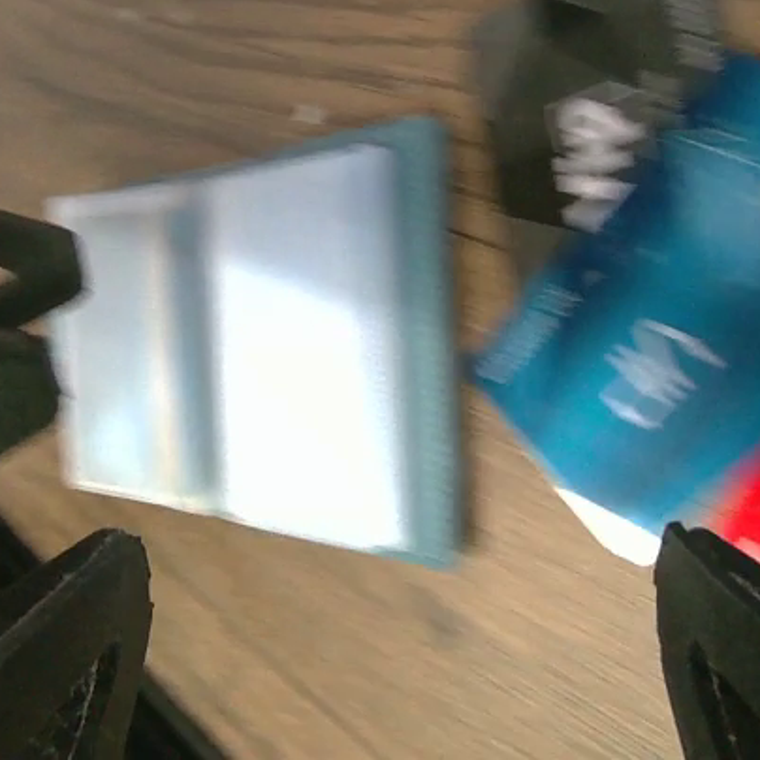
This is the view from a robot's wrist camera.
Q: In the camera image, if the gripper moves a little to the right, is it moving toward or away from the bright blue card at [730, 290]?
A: toward
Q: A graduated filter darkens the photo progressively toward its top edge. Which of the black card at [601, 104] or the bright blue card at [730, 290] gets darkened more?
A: the black card
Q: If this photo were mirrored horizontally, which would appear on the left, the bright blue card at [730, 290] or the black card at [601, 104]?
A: the bright blue card
